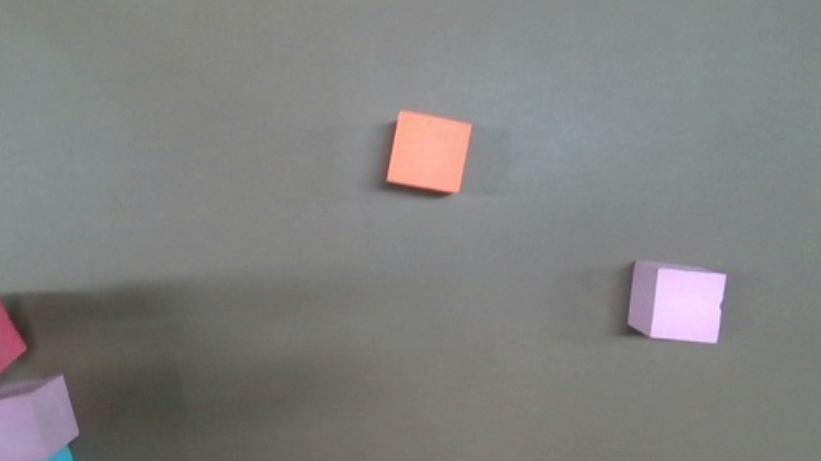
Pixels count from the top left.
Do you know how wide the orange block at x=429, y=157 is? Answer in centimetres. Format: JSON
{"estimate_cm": 6.2}
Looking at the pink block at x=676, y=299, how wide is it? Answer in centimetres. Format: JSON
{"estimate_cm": 7.3}
